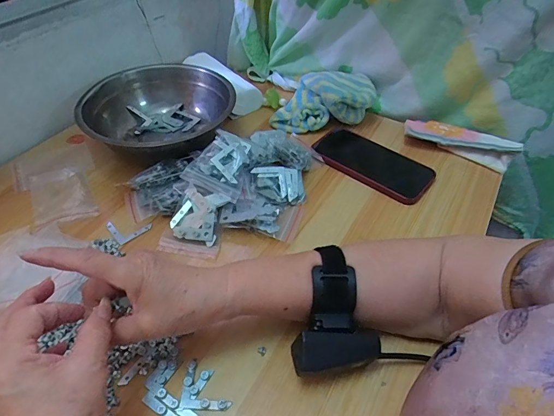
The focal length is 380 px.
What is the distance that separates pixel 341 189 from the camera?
0.493 meters

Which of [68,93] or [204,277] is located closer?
[204,277]

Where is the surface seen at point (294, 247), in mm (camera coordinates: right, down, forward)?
(20, 45, 422)

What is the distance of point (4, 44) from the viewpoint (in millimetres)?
495

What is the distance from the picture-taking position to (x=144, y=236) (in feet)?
1.452

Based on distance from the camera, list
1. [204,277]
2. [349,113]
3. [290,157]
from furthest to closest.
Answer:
[349,113] → [290,157] → [204,277]

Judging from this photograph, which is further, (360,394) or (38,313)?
(360,394)

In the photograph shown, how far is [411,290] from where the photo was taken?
315 millimetres

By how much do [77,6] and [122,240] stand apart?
1.232 ft

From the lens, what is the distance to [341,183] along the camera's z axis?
49.8cm

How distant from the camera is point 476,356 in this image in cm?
21.4

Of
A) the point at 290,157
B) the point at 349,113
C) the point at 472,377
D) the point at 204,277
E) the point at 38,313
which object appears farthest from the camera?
the point at 349,113

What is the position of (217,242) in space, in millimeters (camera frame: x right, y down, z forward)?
(-68, 40, 429)

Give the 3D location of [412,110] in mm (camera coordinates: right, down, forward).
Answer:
(216, -155, 599)

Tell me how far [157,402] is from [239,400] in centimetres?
6.8

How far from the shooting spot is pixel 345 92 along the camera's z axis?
1.784 feet

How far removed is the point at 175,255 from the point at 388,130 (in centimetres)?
37.4

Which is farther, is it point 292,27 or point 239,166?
point 292,27

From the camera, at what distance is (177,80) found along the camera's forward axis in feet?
1.988

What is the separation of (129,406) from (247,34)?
1.883 ft

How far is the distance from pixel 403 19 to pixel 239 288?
1.532 feet

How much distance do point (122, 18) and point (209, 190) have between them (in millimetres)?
384

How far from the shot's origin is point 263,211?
442 millimetres
